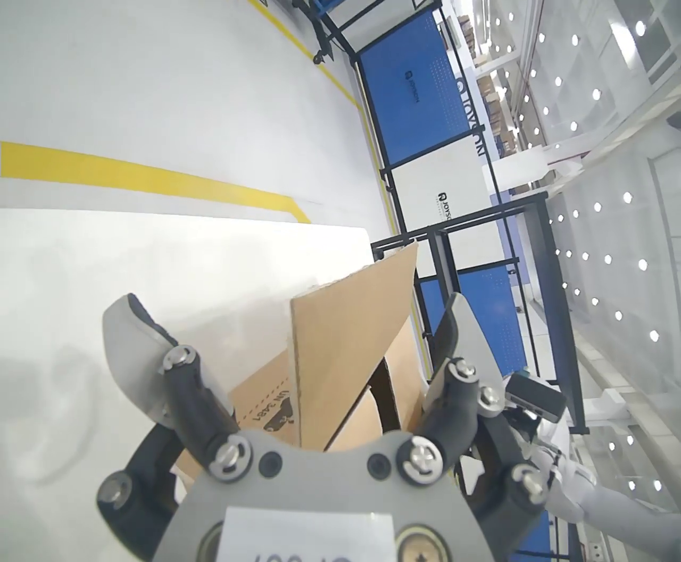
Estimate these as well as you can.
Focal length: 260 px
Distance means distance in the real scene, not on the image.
How far apart, point to point, are the point at (243, 79) and the point at (310, 320)? Roughly is fine.
Answer:
71 inches
What's the camera's distance to the point at (218, 25)? Roughly is fine.
Answer:
51 inches
Calculate the distance from the point at (58, 198) to the point at (484, 314). Roughly is fine.
Answer:
130 inches
How far into the scene is the point at (58, 198), counting from the camera? Roughly is fine.
Answer:
26 inches
distance from the point at (241, 249) to the point at (138, 378)? Roughly is fine.
Answer:
12 inches
I need to know which of the point at (310, 320) and the point at (138, 378) is farther from the camera.
Answer:
the point at (310, 320)
